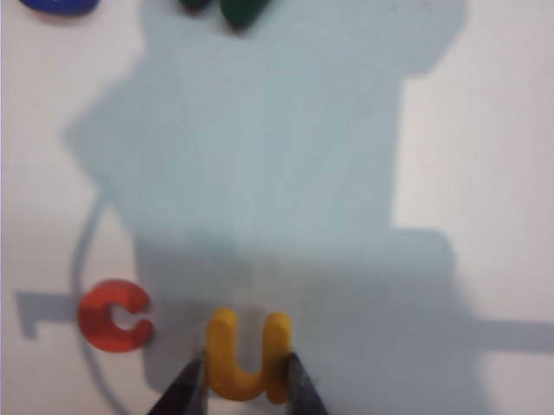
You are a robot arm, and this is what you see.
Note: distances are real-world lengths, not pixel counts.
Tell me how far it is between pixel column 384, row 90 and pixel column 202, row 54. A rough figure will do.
About 2in
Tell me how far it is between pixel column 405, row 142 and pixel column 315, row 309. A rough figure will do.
About 2in
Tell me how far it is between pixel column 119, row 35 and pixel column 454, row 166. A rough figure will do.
About 4in
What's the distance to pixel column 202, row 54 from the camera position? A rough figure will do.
About 4in
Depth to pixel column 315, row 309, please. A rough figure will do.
About 5in
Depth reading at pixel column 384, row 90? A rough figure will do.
About 4in
